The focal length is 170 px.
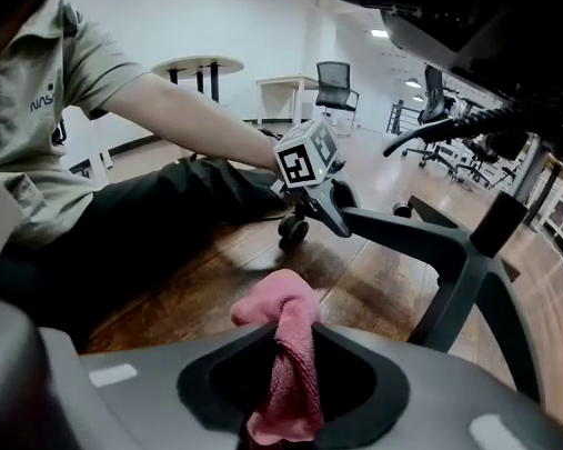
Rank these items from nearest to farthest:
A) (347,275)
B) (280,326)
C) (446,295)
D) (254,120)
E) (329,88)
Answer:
(280,326), (446,295), (347,275), (329,88), (254,120)

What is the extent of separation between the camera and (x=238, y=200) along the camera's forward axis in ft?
1.317

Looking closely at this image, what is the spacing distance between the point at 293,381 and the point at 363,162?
4.174ft

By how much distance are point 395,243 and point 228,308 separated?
0.298m

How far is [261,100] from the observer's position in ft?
8.308

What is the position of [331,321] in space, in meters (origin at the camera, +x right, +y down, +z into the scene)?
(0.081, 0.160, 0.243)

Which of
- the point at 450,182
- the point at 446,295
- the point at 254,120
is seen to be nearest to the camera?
the point at 446,295

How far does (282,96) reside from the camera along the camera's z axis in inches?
107.27

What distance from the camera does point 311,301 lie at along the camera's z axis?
105 millimetres

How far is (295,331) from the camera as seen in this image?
0.088m

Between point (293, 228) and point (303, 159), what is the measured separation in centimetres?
16.6

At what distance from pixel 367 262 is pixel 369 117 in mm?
5246

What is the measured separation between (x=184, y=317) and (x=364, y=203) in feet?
2.060

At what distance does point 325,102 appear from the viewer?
6.708 ft

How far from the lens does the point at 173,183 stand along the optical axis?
31.4 centimetres

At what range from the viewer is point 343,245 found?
0.392 meters

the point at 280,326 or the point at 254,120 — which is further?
the point at 254,120

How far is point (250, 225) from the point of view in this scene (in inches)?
17.51

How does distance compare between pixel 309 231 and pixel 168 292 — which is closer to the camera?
pixel 168 292

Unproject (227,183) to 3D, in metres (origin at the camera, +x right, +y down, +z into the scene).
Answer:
(-0.126, -0.095, 0.380)

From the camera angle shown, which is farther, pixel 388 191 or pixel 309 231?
pixel 388 191

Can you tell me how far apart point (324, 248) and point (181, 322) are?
1.076 feet

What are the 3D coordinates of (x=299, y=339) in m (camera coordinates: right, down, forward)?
(0.009, 0.066, 0.084)
